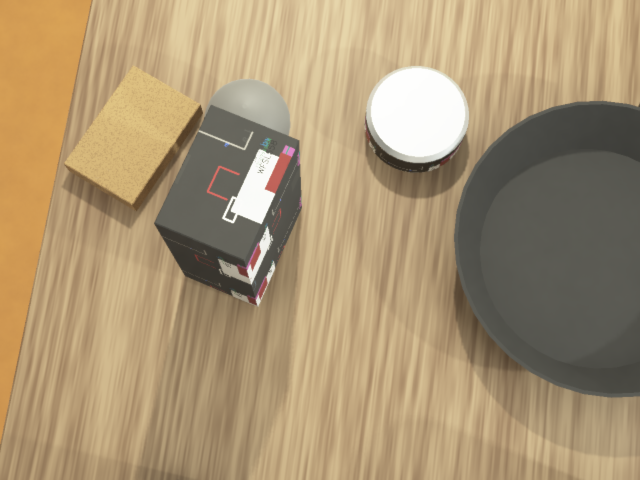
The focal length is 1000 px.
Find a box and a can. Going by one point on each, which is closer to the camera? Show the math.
Box: pixel (233, 204), depth ~ 66.5 cm
Can: pixel (416, 119), depth ~ 82.3 cm
Comparison: 66.5 < 82.3
Closer: box
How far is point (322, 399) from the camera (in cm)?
80.2
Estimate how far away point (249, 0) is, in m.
0.887
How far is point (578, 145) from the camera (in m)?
0.848
